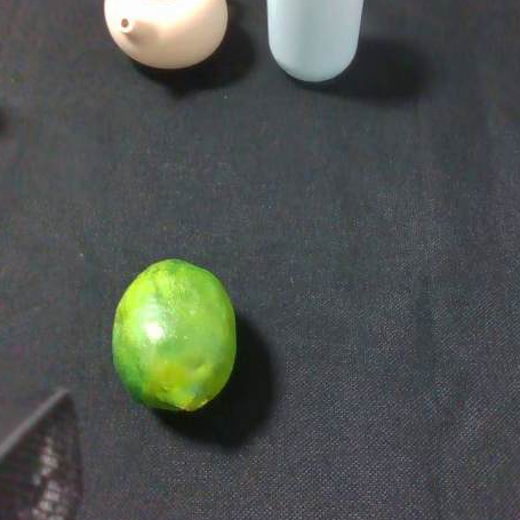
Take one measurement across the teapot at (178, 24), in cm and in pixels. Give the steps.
Physical size ≈ 8.4 cm
Endpoints: (106, 24), (226, 24)
Size in the image = 226 − 106 = 120 px
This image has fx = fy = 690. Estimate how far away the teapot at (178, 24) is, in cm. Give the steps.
Distance from the camera = focal length × physical size / size in the image = 690 × 8.4 / 120 = 48.3 cm
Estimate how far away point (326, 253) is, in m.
0.441
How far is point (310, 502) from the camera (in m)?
0.355
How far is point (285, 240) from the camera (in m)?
0.445
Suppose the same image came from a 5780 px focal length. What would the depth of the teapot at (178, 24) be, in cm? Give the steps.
Distance from the camera = focal length × physical size / size in the image = 5780 × 8.4 / 120 = 404.6 cm
